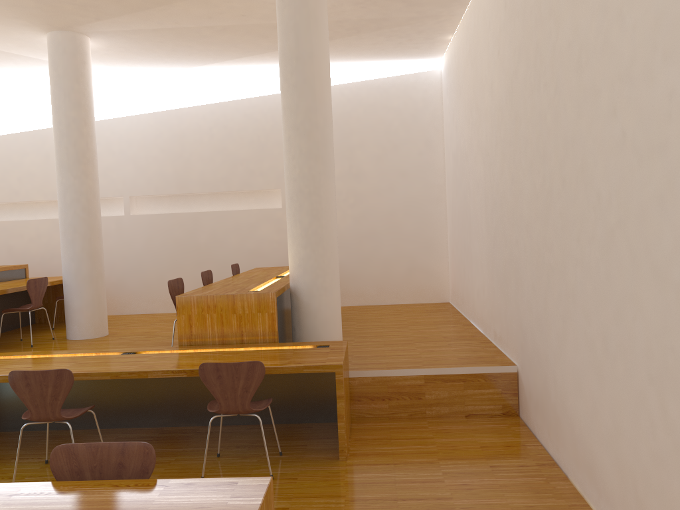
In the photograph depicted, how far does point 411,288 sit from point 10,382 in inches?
213

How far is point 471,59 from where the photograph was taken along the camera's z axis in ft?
18.5

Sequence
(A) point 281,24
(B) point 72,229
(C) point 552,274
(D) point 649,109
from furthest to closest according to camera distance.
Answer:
(B) point 72,229 → (A) point 281,24 → (C) point 552,274 → (D) point 649,109

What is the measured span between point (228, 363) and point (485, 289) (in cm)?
290

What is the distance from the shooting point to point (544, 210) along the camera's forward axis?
3.52 meters

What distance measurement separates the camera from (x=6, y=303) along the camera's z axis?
23.5 feet

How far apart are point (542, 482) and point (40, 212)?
774 centimetres

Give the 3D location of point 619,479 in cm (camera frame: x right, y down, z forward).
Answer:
(123, 99, 258)

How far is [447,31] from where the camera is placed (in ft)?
21.4

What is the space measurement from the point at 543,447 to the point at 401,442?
897 mm

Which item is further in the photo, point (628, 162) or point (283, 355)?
point (283, 355)

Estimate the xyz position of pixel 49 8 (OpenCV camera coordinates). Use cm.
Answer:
(-274, -233, 556)

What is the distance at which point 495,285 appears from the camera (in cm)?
503

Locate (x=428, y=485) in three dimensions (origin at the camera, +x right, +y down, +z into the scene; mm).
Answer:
(489, 1270, 3250)

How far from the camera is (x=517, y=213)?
4157mm

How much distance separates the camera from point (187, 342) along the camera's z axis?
4.46 metres

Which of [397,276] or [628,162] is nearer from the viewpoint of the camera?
[628,162]

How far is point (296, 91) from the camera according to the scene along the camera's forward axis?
4756mm

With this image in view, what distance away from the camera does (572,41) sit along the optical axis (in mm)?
2922

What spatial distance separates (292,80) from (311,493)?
10.3ft

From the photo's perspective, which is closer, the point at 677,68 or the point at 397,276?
the point at 677,68

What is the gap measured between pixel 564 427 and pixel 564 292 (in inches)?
30.4

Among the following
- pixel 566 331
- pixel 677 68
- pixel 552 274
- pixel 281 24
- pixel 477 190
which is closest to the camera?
pixel 677 68
